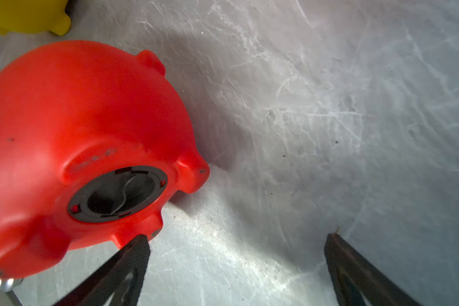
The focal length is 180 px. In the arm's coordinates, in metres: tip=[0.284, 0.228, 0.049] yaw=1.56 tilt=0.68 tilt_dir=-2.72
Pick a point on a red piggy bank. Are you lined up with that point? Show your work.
Red piggy bank: at (91, 152)
Going straight down, the gripper lands at: (254, 224)
Gap right in the image ≈ -0.043 m
Gap up in the image ≈ 0.042 m
Image right, in the arm's axes = (cos(yaw), sin(yaw)) = (cos(1.56), sin(1.56)) = (0.011, 1.000)
Image up, in the arm's axes = (-sin(yaw), cos(yaw)) = (-1.000, 0.011)
Move = gap right × image right + gap up × image up = -0.043 × (0.011, 1.000) + 0.042 × (-1.000, 0.011) = (-0.042, -0.043) m
Target = tip + move = (0.284, 0.228) + (-0.042, -0.043) = (0.242, 0.185) m
Distance to move = √((-0.042)² + (-0.043)²) = 0.060 m
Lined up (within 0.02 m)? 0.060 ≥ 0.02, so no
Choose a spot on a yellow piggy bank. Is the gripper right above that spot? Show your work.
Yellow piggy bank: at (23, 8)
Going straight down, the gripper lands at: (254, 224)
Gap right in the image ≈ -0.233 m
Gap up in the image ≈ 0.189 m
Image right, in the arm's axes = (cos(yaw), sin(yaw)) = (cos(1.56), sin(1.56)) = (0.011, 1.000)
Image up, in the arm's axes = (-sin(yaw), cos(yaw)) = (-1.000, 0.011)
Move = gap right × image right + gap up × image up = -0.233 × (0.011, 1.000) + 0.189 × (-1.000, 0.011) = (-0.192, -0.231) m
Target = tip + move = (0.284, 0.228) + (-0.192, -0.231) = (0.092, -0.003) m
Distance to move = √((-0.192)² + (-0.231)²) = 0.300 m
Lined up (within 0.02 m)? 0.300 ≥ 0.02, so no
